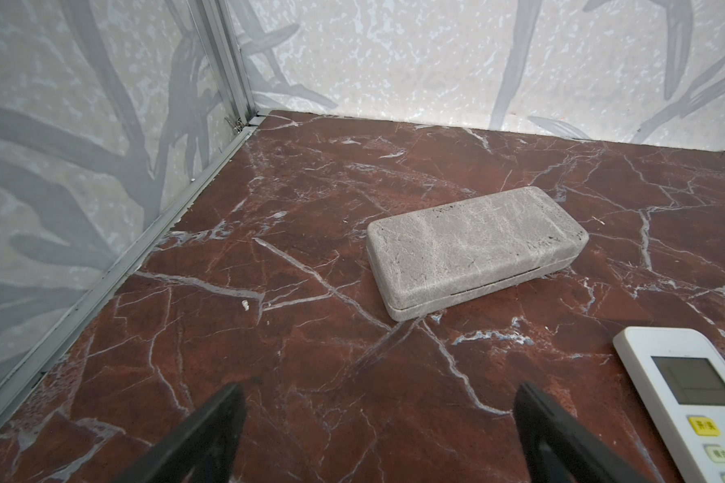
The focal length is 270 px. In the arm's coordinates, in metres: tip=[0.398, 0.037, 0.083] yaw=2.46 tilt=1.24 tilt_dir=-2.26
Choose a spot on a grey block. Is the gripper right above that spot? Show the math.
Grey block: at (452, 252)
Spot straight below the gripper: (375, 447)
Gap right in the image ≈ 0.054 m
Gap up in the image ≈ 0.098 m
Image right, in the arm's axes = (cos(yaw), sin(yaw)) = (cos(2.46), sin(2.46)) = (-0.777, 0.630)
Image up, in the arm's axes = (-sin(yaw), cos(yaw)) = (-0.630, -0.777)
Move = gap right × image right + gap up × image up = 0.054 × (-0.777, 0.630) + 0.098 × (-0.630, -0.777) = (-0.104, -0.042) m
Goal = tip + move = (0.398, 0.037) + (-0.104, -0.042) = (0.294, -0.005) m
Distance to move = √((-0.104)² + (-0.042)²) = 0.112 m
Lined up (within 0.02 m)? 0.112 ≥ 0.02, so no
